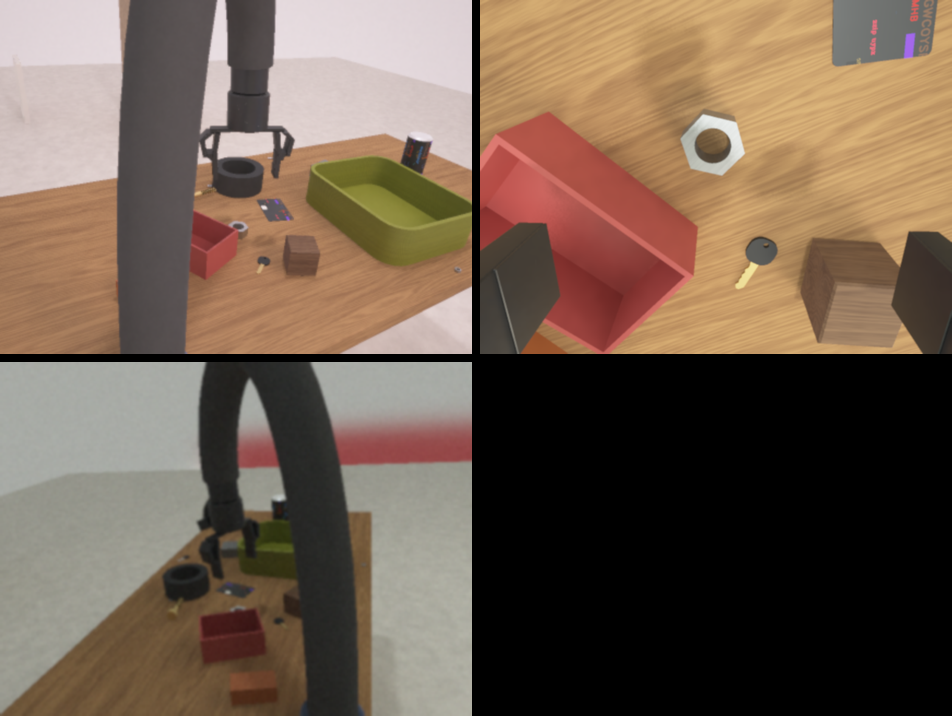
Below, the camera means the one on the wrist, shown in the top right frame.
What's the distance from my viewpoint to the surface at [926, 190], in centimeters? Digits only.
21.4
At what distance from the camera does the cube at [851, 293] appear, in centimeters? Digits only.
18.7
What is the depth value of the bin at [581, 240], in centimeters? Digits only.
22.4
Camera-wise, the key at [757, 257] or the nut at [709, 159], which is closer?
nut
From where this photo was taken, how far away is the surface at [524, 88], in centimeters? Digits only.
18.8
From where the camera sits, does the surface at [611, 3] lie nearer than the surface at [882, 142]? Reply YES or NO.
YES
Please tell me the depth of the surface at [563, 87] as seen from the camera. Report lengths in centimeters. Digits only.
18.8
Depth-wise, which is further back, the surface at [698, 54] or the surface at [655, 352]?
surface at [655, 352]
